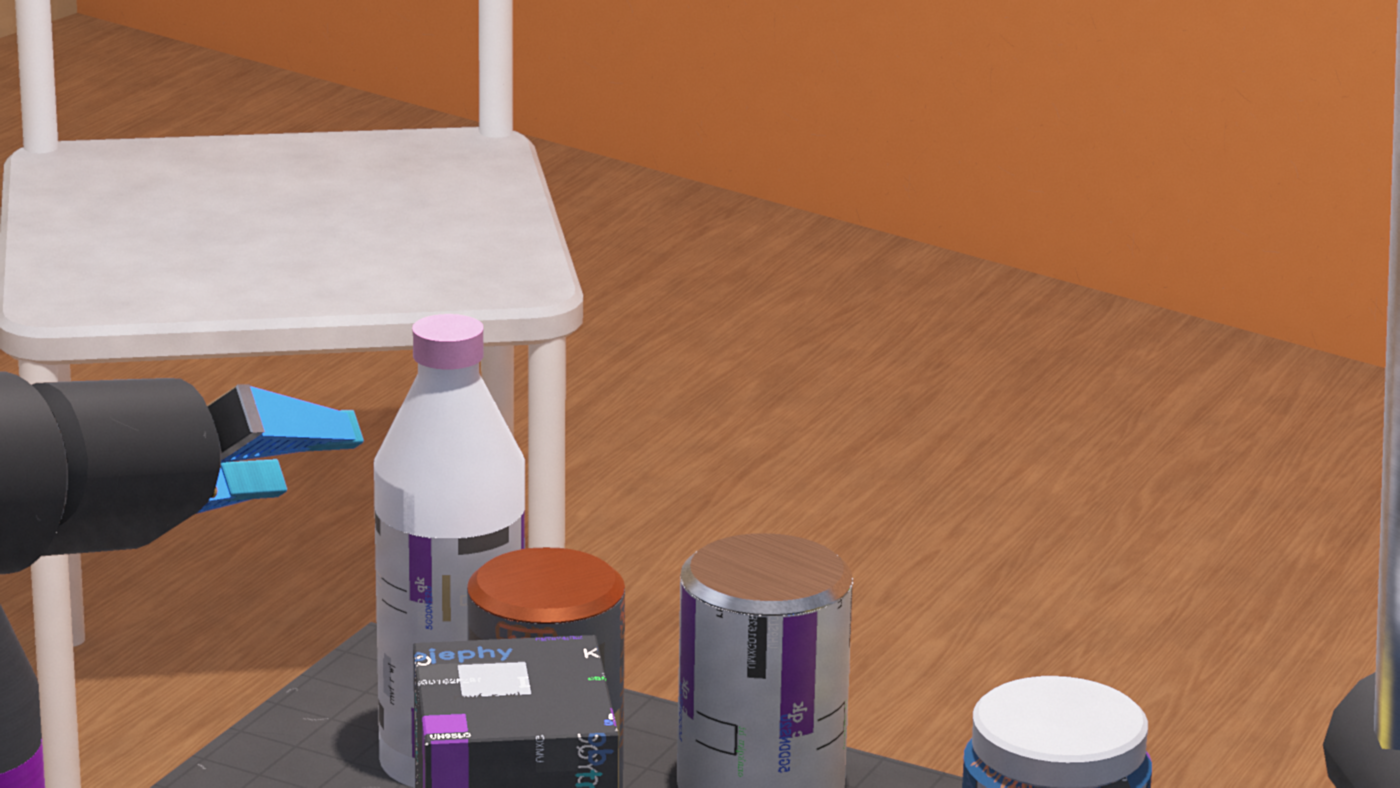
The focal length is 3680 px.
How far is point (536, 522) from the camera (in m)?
2.836
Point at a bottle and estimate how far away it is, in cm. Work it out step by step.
Position in the image: (437, 515)
Edges: (375, 551), (519, 549)
Apparent size = sqrt((519 - 375)^2 + (551 - 549)^2) = 144 px
Real size: about 6.2 cm
Distance from the camera = focal length * real size / apparent size = 3680 * 6.2 / 144 = 158.4 cm
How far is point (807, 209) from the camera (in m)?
4.260
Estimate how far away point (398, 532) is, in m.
1.577
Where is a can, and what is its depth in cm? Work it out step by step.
Position in the image: (763, 664)
Edges: (679, 659), (849, 662)
Apparent size = sqrt((849 - 679)^2 + (662 - 659)^2) = 170 px
Real size: about 7.3 cm
Distance from the camera = focal length * real size / apparent size = 3680 * 7.3 / 170 = 158.0 cm
